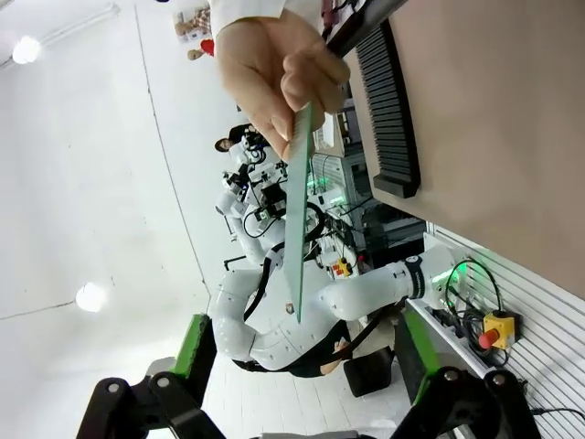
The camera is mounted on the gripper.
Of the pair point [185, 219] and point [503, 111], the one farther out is point [185, 219].
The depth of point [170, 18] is 4.1 meters.
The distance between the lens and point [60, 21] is 3.5 meters.
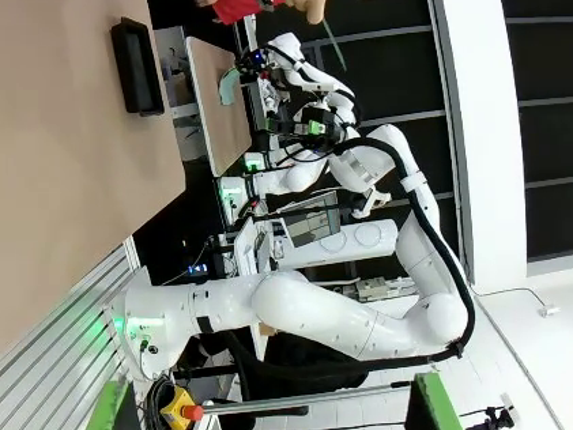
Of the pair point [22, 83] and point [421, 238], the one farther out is point [421, 238].
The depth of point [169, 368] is 1.0 meters.
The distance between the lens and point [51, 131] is 0.6 meters.
